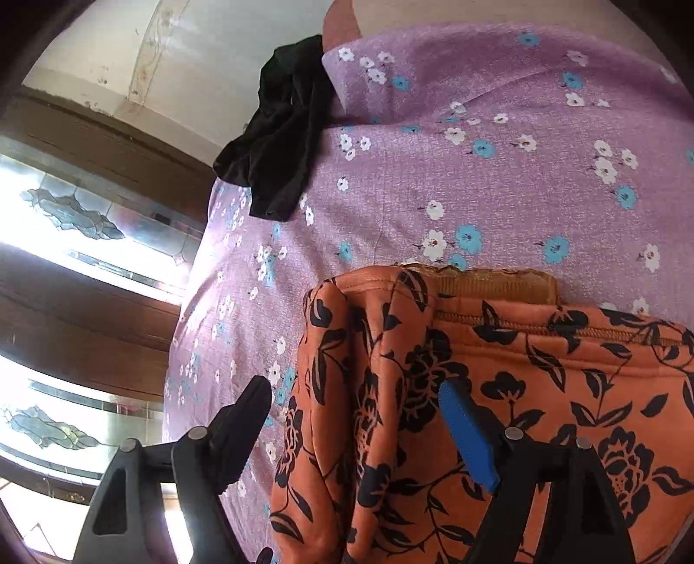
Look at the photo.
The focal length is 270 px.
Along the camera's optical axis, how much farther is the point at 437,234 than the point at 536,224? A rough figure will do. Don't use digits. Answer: six centimetres
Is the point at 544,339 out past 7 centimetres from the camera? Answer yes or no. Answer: yes
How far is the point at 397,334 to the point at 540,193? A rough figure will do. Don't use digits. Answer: seventeen centimetres
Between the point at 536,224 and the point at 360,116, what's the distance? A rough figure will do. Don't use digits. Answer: twenty-nine centimetres
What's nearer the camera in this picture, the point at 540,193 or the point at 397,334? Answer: the point at 397,334
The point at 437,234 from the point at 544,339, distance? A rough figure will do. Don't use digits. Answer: thirteen centimetres
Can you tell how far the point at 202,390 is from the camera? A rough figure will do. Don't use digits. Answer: forty-one centimetres
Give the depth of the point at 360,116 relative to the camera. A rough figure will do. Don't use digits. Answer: thirty-one centimetres
